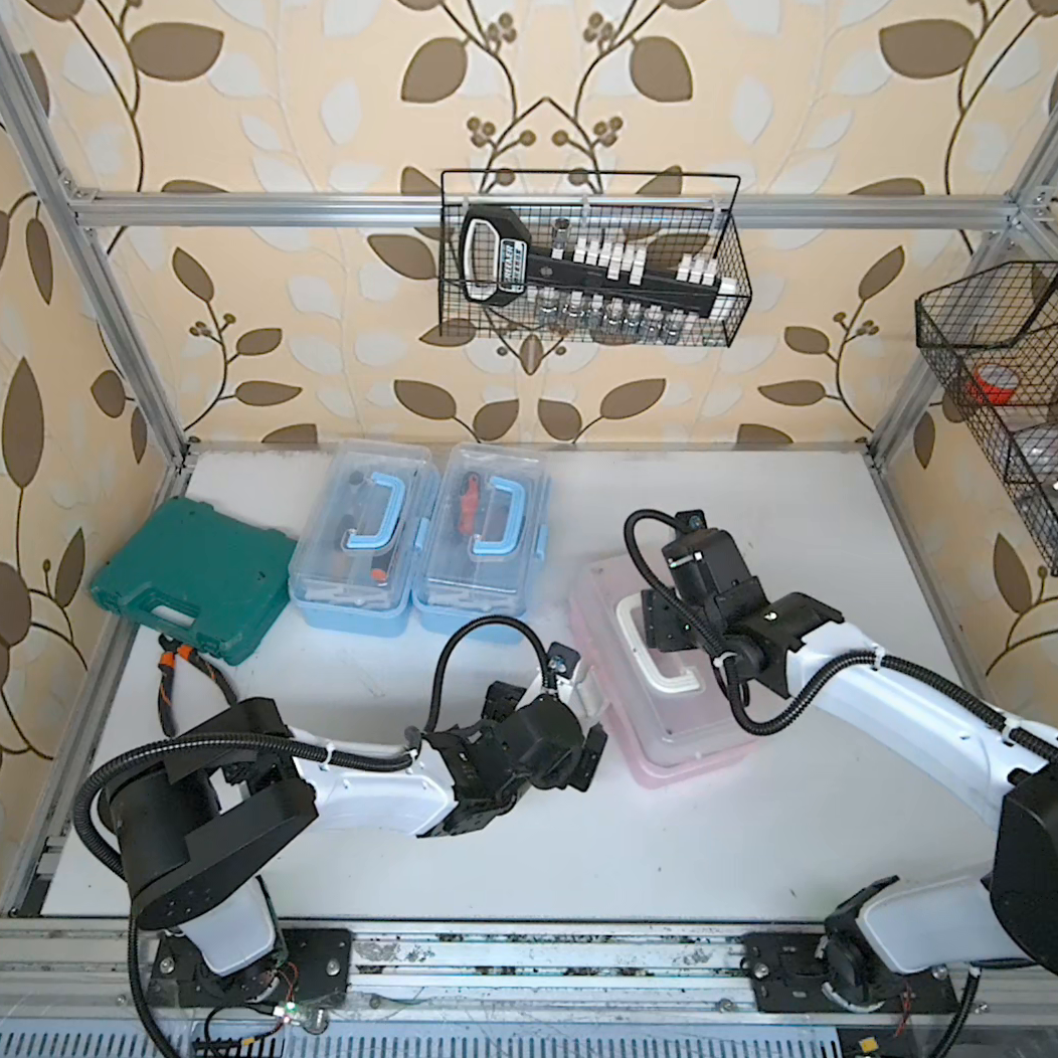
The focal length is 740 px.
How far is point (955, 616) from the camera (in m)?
1.080
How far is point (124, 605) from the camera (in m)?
0.987
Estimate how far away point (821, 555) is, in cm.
109.0
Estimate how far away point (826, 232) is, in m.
0.972
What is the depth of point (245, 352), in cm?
112.0
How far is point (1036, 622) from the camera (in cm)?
92.7
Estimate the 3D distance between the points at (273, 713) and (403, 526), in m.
0.493
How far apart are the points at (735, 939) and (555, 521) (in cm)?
60.1
